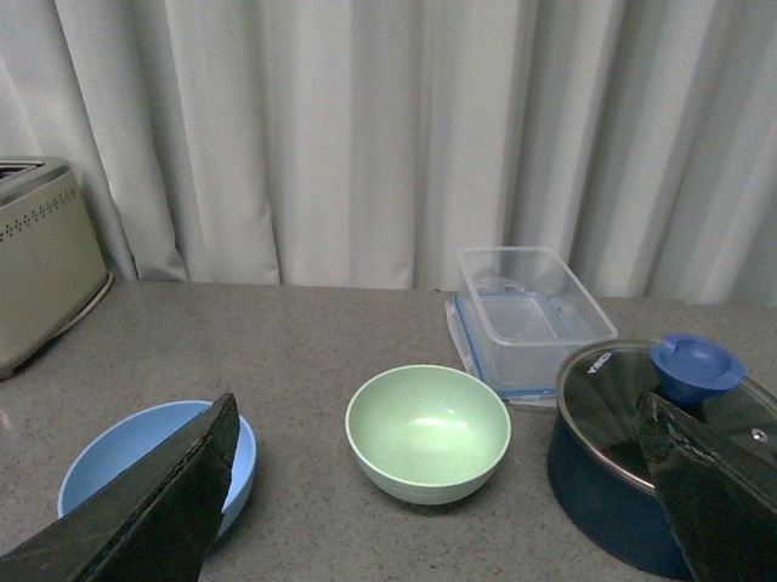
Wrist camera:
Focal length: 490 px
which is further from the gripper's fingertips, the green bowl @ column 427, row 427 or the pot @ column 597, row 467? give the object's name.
green bowl
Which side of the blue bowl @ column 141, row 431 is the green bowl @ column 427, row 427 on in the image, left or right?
right
